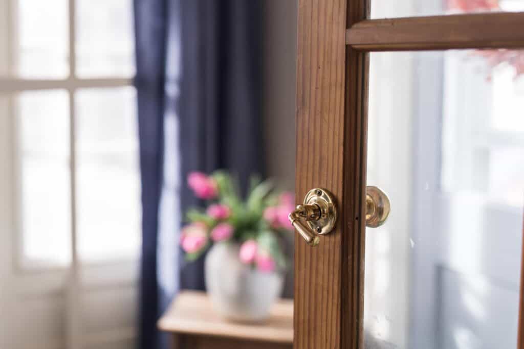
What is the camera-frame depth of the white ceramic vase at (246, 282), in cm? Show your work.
Edge pixels: (235, 244), (235, 321)
Real span parallel to the image plane ≈ 21.9 cm
Apparent span = 321 - 244 = 77 px
Focal length ≈ 710 px
Distance from the camera = focal length · real span / apparent span = 710 · 21.9 / 77 = 201.9 cm
